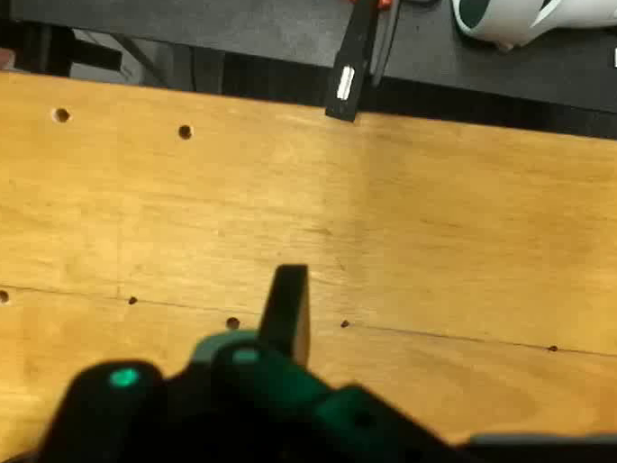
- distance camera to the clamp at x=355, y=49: 442 mm
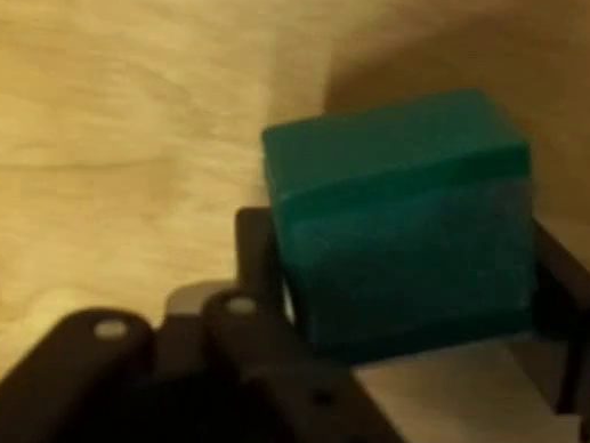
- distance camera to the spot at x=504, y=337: 148 mm
